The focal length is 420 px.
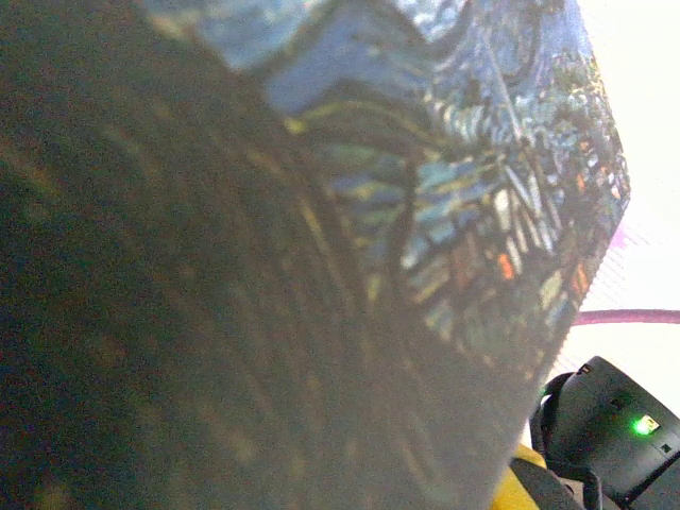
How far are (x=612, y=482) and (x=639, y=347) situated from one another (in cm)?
38.4

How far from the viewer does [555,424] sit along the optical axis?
222 millimetres

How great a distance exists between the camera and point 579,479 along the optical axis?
16.4cm

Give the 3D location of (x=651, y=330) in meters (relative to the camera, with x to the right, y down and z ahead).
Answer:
(0.388, 0.091, 0.503)

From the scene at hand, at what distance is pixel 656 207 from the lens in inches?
19.41

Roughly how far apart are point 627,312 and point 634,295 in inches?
0.93

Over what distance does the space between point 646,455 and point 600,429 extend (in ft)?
0.067

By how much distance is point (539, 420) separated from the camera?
9.01 inches

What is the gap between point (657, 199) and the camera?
0.493m

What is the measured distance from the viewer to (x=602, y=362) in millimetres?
222

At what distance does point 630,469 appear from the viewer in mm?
202

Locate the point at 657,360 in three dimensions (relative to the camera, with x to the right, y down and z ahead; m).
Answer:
(0.393, 0.127, 0.502)

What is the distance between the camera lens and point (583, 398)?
8.60 inches

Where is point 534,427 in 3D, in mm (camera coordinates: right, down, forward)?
(111, 94, 228)

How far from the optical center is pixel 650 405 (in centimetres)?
20.1

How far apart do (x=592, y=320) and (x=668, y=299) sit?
3.41 inches

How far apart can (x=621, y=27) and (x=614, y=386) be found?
49.4 centimetres
